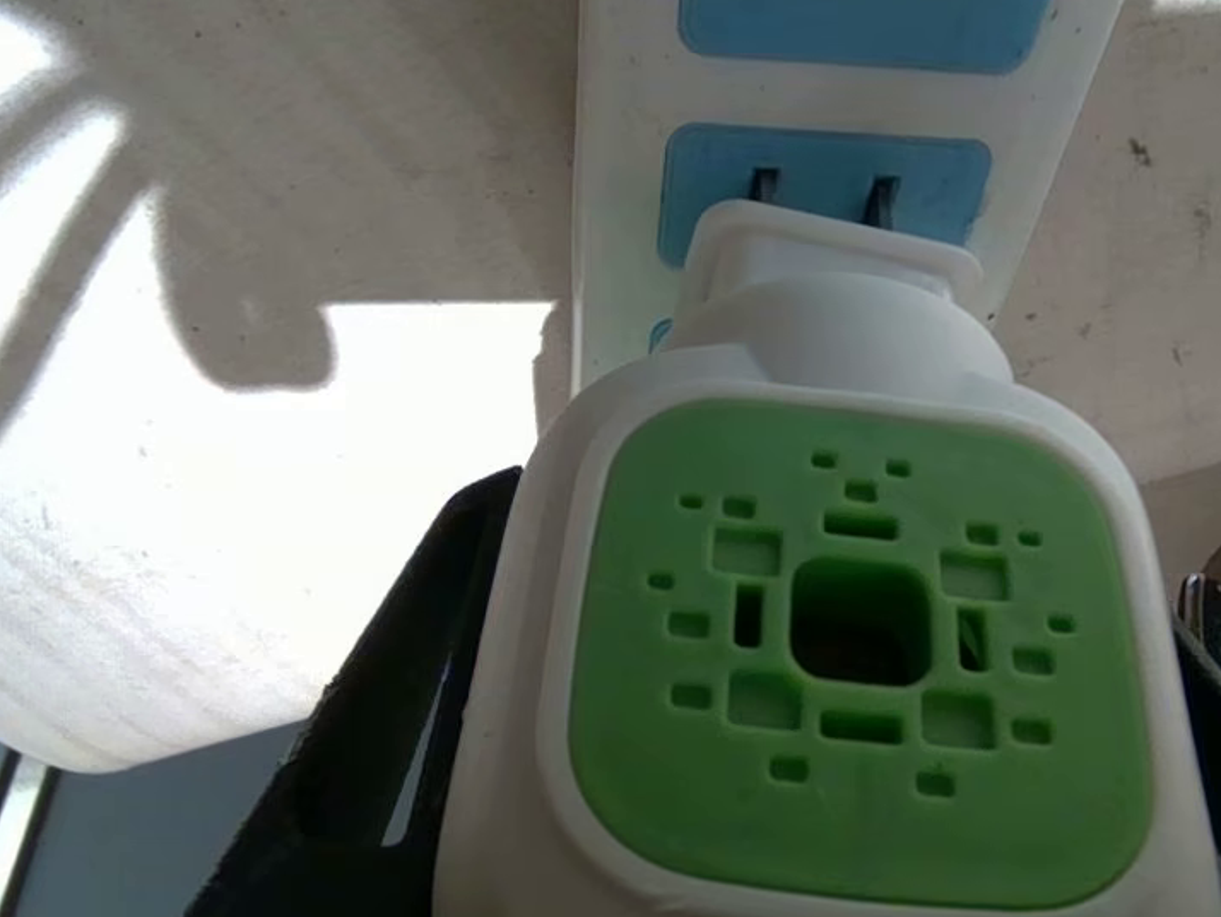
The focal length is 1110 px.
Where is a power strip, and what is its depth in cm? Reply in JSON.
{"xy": [625, 165], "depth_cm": 13.7}
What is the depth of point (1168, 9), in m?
0.155
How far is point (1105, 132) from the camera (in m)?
0.170
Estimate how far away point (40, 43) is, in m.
0.160
